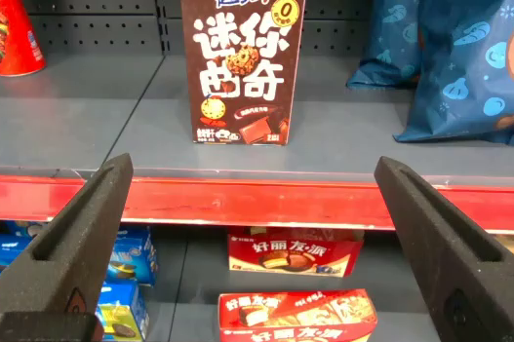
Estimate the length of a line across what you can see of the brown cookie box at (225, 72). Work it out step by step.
Actual span ≈ 8.8 cm
Endpoints: (187, 72), (295, 72)
Apparent span = 295 - 187 = 108 px
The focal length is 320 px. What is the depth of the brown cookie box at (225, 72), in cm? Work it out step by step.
Distance = focal length × actual span / apparent span = 320 × 8.8 / 108 = 26.1 cm
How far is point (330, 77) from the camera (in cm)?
43.1
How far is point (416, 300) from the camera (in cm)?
60.2
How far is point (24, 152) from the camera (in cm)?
30.1
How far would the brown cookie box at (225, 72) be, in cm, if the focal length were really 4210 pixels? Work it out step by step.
Distance = focal length × actual span / apparent span = 4210 × 8.8 / 108 = 343.0 cm
